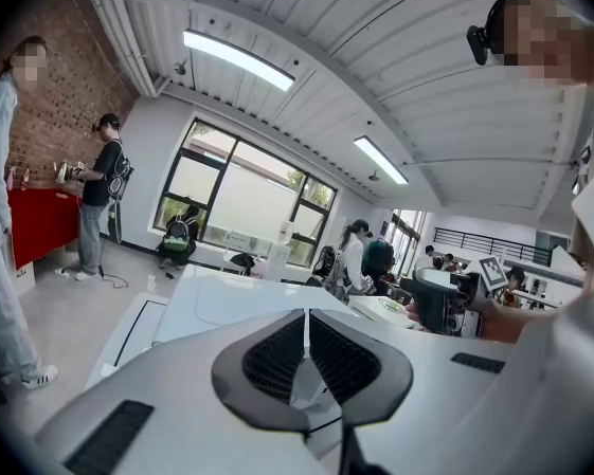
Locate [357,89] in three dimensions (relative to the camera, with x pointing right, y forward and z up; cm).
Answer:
(58.3, 117.4, 148.4)

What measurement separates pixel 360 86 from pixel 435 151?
4.567 ft

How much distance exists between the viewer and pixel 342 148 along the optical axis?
8.465 ft

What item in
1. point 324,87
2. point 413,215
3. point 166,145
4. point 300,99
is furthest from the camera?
point 413,215

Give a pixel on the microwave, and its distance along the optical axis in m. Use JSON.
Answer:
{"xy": [229, 296], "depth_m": 0.305}

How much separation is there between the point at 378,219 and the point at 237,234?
3947 millimetres

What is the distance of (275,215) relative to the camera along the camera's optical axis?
344.1 cm

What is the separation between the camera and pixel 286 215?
11.624 ft

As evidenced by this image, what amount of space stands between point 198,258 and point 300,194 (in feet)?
8.014

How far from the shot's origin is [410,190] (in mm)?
2999

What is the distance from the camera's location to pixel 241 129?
254.0 cm

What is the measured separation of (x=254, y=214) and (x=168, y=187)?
171.4 centimetres

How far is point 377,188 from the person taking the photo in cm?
363.5

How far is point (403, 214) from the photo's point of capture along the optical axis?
16.265 feet

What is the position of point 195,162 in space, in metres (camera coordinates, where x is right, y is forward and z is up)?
(-1.901, 2.548, 1.373)

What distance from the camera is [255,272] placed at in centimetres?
274.7

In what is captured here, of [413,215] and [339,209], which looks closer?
[339,209]

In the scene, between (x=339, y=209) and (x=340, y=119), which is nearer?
(x=340, y=119)
